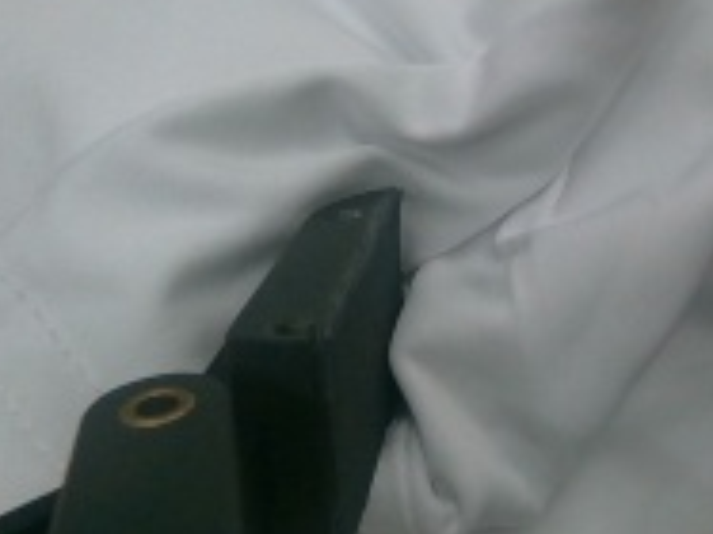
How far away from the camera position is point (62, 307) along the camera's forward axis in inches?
4.05

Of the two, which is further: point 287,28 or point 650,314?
point 287,28

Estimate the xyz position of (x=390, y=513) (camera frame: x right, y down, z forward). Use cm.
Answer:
(0.4, 2.4, 8.6)

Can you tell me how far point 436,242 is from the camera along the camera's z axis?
0.096 m

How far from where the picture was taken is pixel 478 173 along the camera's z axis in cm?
9.4

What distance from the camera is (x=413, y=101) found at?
0.307 feet

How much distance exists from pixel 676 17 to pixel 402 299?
0.047 m

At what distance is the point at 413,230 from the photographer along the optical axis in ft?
0.317

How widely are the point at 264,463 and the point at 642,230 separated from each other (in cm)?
4.4

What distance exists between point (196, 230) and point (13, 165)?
34 millimetres

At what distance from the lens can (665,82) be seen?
92mm

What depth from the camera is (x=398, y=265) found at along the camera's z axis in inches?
3.74

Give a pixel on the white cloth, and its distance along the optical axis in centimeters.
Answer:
[299, 32], 11.2 centimeters

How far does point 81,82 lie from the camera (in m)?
0.118

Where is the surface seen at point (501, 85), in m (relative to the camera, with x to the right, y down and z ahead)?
(0.016, -0.020, 0.090)

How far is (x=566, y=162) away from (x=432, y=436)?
0.112ft

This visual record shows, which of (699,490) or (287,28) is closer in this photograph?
(699,490)
